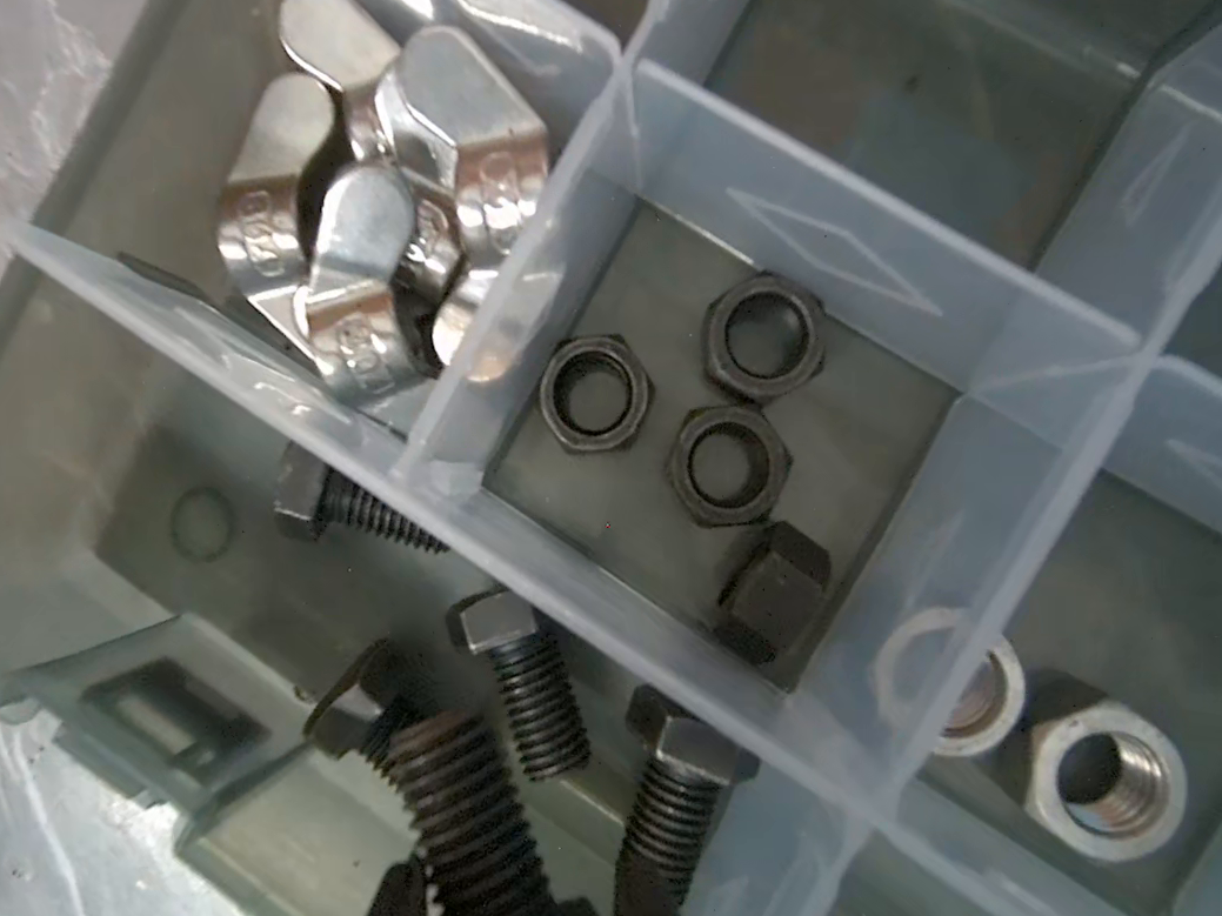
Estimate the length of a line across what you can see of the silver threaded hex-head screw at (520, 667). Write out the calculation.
Real size ≈ 3.5 cm
Endpoints: (480, 594), (577, 770)
Size in the image = sqrt((577 - 480)^2 + (770 - 594)^2) = 201 px
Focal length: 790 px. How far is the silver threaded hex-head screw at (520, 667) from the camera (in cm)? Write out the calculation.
Distance from the camera = focal length * real size / size in the image = 790 * 3.5 / 201 = 13.8 cm
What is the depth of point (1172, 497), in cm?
13.9
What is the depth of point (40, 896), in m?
0.179
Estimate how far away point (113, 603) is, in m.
0.165
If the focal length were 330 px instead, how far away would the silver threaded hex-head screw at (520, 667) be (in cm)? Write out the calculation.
Distance from the camera = focal length * real size / size in the image = 330 * 3.5 / 201 = 5.7 cm
